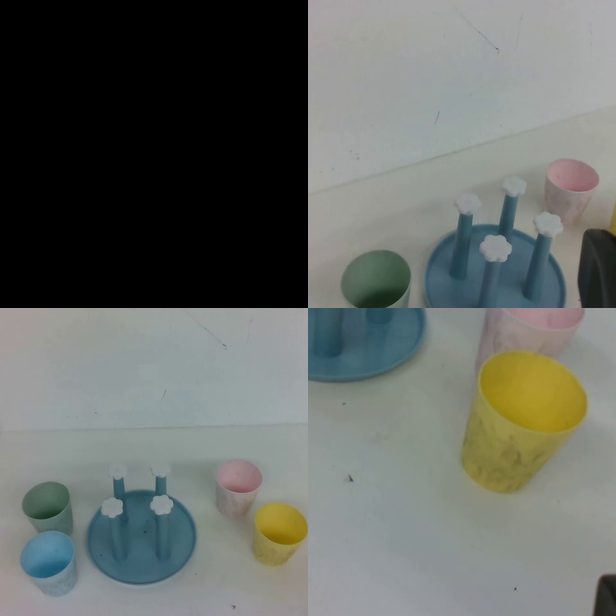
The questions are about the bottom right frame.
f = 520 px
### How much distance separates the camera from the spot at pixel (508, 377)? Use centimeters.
38.8 cm or so.

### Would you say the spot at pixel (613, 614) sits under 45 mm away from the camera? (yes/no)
No.

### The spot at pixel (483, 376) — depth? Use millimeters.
The camera is 367 mm from the spot at pixel (483, 376).

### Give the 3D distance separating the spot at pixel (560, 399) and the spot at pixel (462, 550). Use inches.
The distance is about 5.1 in.

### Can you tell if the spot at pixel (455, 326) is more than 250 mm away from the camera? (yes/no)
Yes.

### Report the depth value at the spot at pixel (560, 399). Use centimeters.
It's roughly 38.7 cm from the lens.

